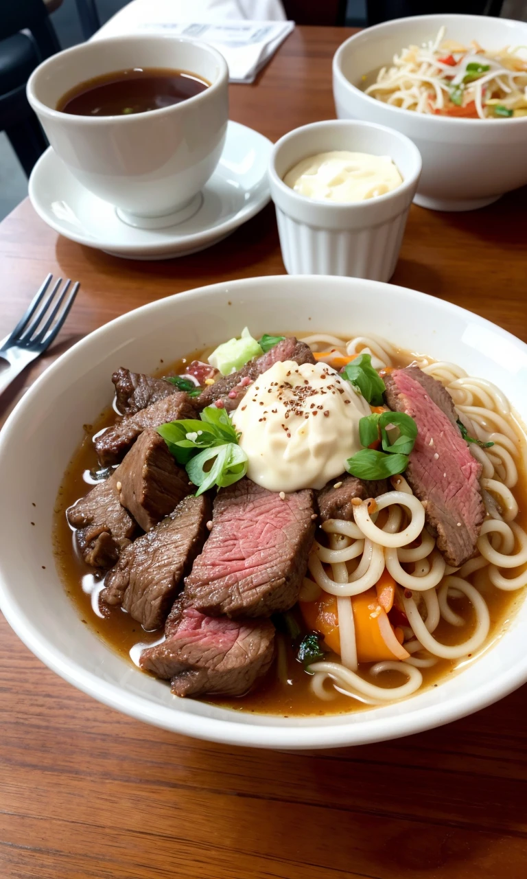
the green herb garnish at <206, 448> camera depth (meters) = 0.306
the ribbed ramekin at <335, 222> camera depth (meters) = 0.379
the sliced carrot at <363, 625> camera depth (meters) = 0.289
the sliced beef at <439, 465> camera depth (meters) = 0.309
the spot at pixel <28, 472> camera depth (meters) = 0.309
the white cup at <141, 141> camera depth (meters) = 0.397
